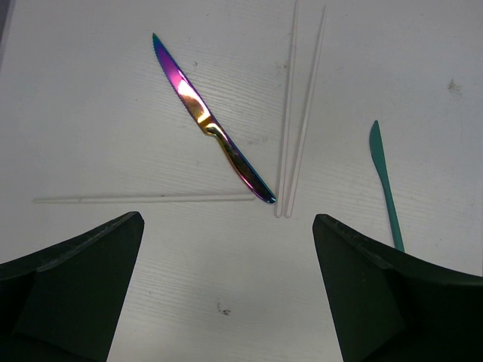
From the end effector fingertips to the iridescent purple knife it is 181 mm.
